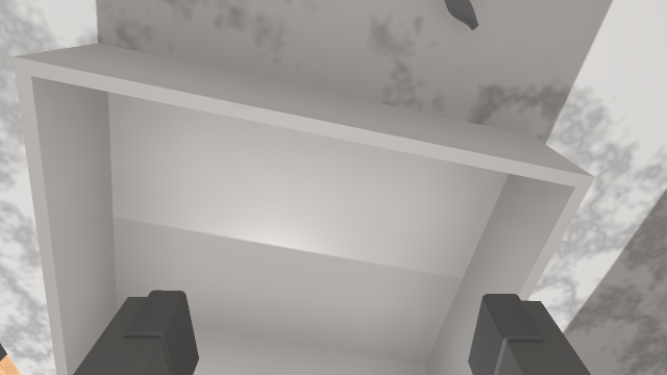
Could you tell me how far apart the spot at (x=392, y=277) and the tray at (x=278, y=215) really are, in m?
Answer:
0.064 metres
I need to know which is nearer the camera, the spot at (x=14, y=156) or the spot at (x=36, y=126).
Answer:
The spot at (x=36, y=126)
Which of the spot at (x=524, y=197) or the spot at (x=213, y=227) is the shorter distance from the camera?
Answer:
The spot at (x=524, y=197)
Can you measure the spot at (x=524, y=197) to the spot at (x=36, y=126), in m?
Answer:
0.168 metres
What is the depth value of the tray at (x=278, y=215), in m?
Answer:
0.173 metres
